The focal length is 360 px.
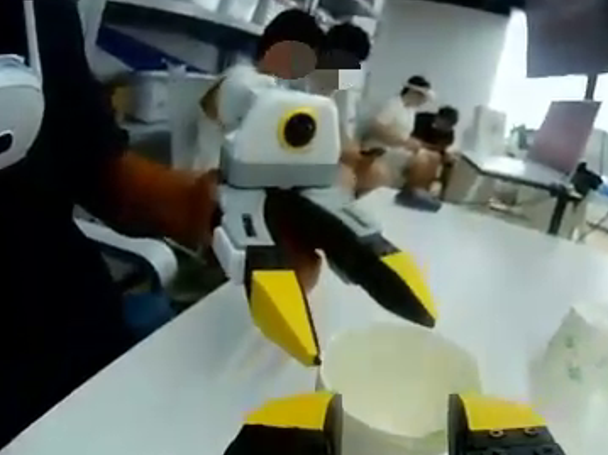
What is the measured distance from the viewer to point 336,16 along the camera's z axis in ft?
10.38

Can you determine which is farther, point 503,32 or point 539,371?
point 503,32

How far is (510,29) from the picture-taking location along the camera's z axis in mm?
3567

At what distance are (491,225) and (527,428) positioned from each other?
70.3cm

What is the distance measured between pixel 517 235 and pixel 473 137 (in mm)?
1849

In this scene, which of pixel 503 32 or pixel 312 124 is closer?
pixel 312 124

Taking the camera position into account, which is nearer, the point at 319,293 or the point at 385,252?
the point at 385,252

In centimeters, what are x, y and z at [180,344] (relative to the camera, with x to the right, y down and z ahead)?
(-10.8, 9.5, 27.9)

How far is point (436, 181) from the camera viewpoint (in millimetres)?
3264

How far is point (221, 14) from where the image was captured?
57.33 inches

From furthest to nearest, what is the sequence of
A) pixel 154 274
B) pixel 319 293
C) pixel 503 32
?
1. pixel 503 32
2. pixel 154 274
3. pixel 319 293

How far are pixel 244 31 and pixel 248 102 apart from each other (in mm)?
1768

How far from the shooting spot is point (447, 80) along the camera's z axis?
416.2cm

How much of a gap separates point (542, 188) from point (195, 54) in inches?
87.54

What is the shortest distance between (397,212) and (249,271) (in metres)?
0.55

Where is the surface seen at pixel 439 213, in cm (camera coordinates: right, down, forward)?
(28.1, -2.9, 71.2)

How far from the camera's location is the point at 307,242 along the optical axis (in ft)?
0.85

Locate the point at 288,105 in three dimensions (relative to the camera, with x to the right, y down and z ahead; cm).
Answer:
(-1.2, -7.7, 21.9)

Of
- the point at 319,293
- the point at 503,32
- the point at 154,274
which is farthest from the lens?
the point at 503,32

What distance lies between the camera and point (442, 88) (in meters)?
4.22

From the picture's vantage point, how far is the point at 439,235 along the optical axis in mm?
592

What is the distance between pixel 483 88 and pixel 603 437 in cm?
471.8

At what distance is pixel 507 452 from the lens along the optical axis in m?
0.06
